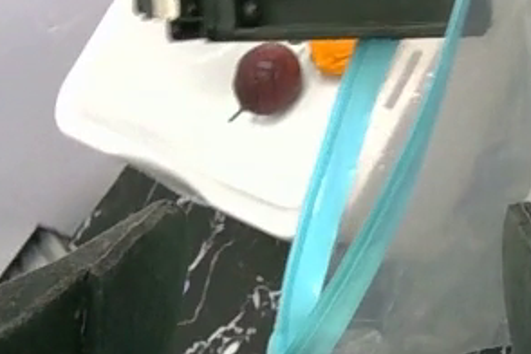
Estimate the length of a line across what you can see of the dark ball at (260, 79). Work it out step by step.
Actual size: about 5.7 cm
Endpoints: (233, 79), (302, 79)
Size in pixels = 302 - 233 = 69 px
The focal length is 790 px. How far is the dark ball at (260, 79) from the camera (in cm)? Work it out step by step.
Distance = focal length * actual size / size in pixels = 790 * 5.7 / 69 = 65.3 cm
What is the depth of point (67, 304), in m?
0.096
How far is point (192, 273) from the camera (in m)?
0.655
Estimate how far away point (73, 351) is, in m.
0.083
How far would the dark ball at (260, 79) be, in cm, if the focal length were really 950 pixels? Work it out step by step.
Distance = focal length * actual size / size in pixels = 950 * 5.7 / 69 = 78.5 cm
